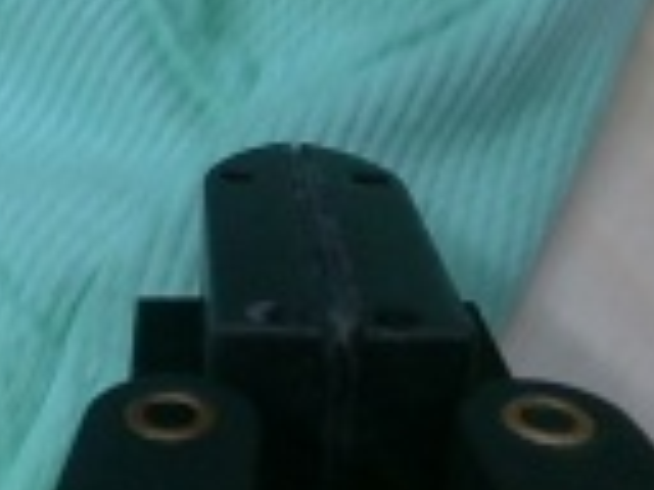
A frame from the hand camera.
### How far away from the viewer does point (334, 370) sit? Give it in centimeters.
about 7.4 cm

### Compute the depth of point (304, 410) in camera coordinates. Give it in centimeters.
about 7.4 cm

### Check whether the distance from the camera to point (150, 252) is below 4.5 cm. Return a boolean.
false

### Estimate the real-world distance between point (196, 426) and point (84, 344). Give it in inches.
about 1.3 in

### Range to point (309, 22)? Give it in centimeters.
about 13.0 cm

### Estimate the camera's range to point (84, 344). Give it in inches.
about 3.9 in

